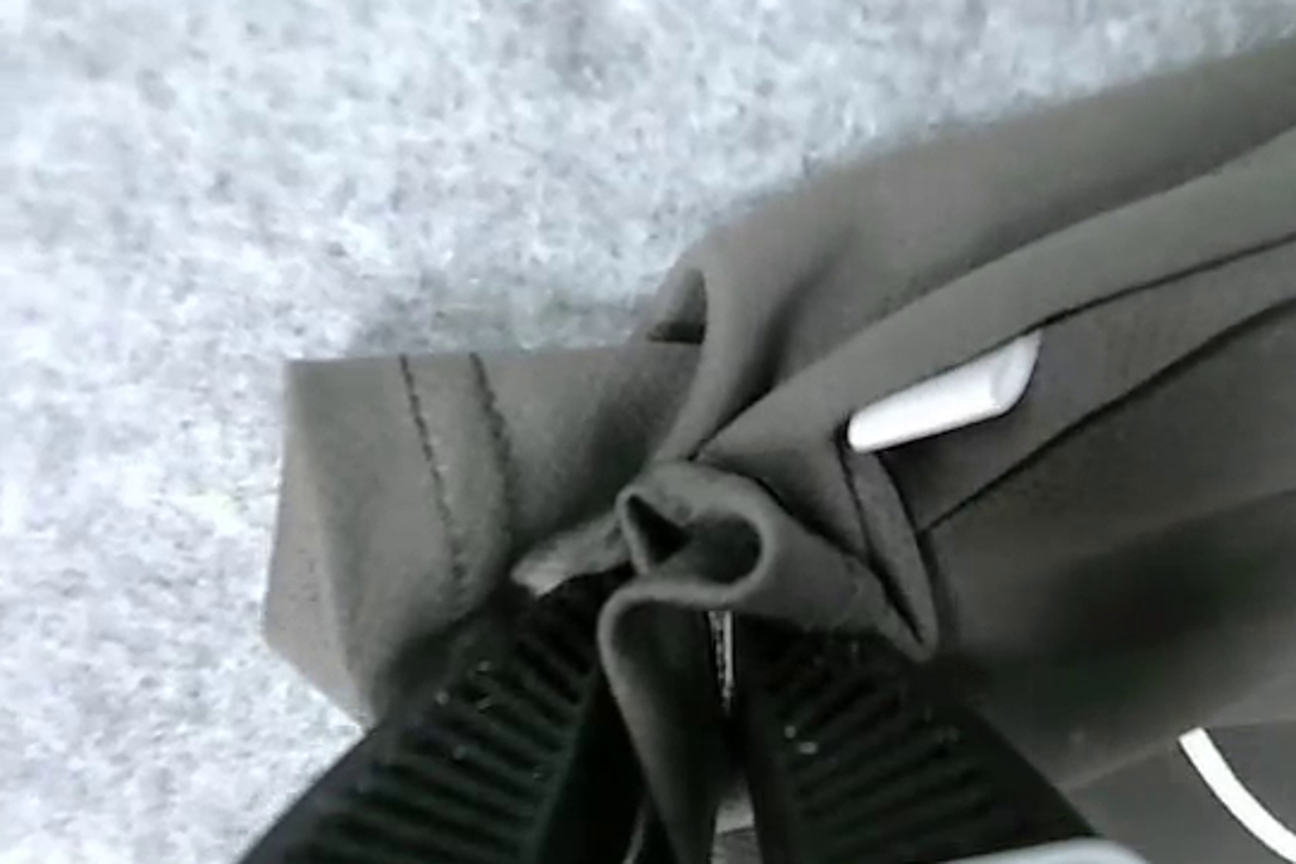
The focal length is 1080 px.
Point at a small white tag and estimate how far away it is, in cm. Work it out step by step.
Position in the image: (943, 404)
Edge pixels: (850, 448), (1035, 364)
Size in the image = √((1035 - 850)² + (448 - 364)²) = 203 px
Real size ≈ 2.2 cm
Distance = focal length × real size / size in the image = 1080 × 2.2 / 203 = 11.7 cm
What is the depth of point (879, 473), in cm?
12.4
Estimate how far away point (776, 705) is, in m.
0.10
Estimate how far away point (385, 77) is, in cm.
11.5
